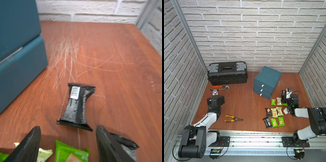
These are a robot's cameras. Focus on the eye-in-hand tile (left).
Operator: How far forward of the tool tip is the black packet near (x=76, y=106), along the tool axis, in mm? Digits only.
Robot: 42
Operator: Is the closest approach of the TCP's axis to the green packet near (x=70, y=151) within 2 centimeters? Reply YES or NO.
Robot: NO
